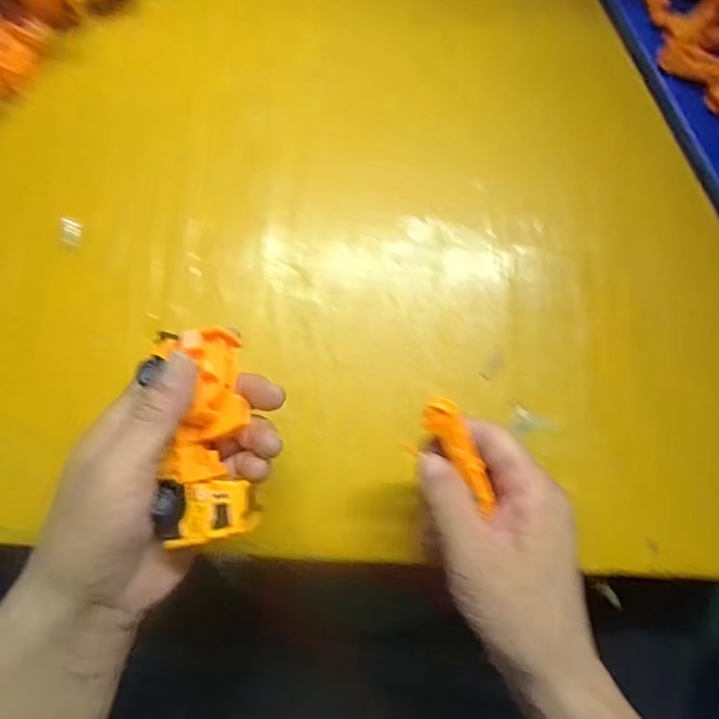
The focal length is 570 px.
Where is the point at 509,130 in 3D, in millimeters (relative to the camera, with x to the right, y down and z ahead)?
(119, -180, 440)

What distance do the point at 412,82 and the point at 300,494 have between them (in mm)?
327

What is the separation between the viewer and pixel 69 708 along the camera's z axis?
0.906ft

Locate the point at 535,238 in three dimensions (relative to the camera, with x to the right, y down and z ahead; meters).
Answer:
(0.129, -0.089, 0.412)

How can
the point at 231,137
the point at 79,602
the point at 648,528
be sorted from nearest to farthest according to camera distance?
the point at 79,602
the point at 648,528
the point at 231,137

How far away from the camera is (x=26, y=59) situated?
40.9 centimetres

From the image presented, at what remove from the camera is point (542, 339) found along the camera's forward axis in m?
0.395

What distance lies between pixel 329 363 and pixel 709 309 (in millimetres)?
271

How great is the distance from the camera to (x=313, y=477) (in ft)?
1.205

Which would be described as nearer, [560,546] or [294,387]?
[560,546]

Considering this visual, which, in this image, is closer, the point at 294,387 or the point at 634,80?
the point at 294,387

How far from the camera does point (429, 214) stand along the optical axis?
1.375ft

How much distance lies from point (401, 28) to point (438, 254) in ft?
0.665

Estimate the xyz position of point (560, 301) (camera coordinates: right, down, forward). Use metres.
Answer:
(0.141, -0.041, 0.397)

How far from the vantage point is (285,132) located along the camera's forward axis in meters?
0.430

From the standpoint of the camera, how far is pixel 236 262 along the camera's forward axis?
40.3 cm

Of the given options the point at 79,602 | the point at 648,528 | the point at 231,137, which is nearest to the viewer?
the point at 79,602

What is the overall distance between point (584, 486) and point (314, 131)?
0.320 metres

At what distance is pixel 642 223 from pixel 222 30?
35.9 centimetres

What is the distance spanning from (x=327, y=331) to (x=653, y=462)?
0.775ft

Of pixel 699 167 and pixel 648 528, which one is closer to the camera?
pixel 648 528

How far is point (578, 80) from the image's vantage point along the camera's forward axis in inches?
17.62

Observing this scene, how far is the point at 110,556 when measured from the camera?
0.260 m
